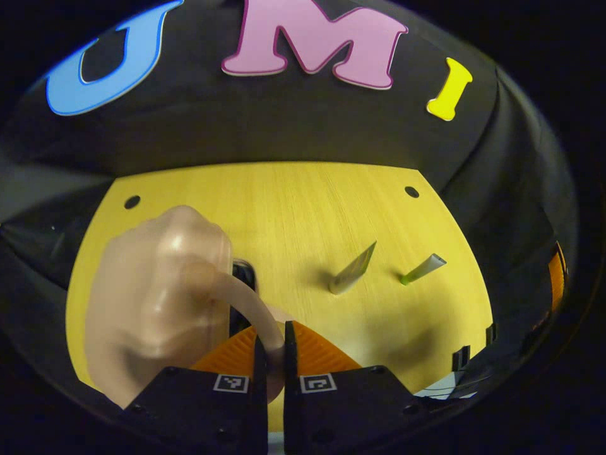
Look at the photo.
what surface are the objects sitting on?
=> a yellow wooden tabletop
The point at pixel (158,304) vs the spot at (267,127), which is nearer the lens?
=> point at pixel (158,304)
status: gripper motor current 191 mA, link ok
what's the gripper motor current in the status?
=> The gripper motor current is 191 mA.
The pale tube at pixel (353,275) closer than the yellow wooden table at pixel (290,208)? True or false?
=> true
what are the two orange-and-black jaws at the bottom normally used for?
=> They are used to grip and pick up objects.
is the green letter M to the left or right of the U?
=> The M is pink, not green, and it is to the right of the U.
